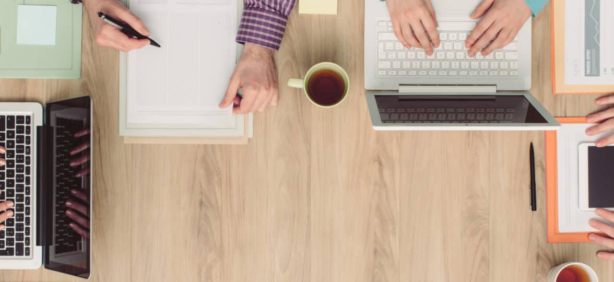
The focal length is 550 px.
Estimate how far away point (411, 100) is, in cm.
101.0
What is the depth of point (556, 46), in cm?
107.1
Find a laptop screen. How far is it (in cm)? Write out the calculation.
Location: (69, 187)
Edge pixels: (68, 273), (70, 99)
Size in the image = √((70 - 68)² + (273 - 99)²) = 174 px
Real size ≈ 32.5 cm
Depth = focal length × real size / size in the image = 550 × 32.5 / 174 = 102.7 cm
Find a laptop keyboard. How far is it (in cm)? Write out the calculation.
Location: (443, 56)
Edge pixels: (377, 51), (517, 59)
Size in the image = √((517 - 377)² + (59 - 51)²) = 140 px
Real size ≈ 26.9 cm
Depth = focal length × real size / size in the image = 550 × 26.9 / 140 = 105.7 cm
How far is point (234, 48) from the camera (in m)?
1.067
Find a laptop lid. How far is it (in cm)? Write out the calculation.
Location: (459, 112)
Edge pixels: (368, 108), (558, 122)
Size in the image = √((558 - 368)² + (122 - 108)²) = 191 px
Real size ≈ 33.5 cm
Depth = focal length × real size / size in the image = 550 × 33.5 / 191 = 96.5 cm
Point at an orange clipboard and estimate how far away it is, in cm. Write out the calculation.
Location: (554, 188)
Edge pixels: (556, 118), (560, 241)
Size in the image = √((560 - 556)² + (241 - 118)²) = 123 px
Real size ≈ 24.0 cm
Depth = focal length × real size / size in the image = 550 × 24.0 / 123 = 107.3 cm
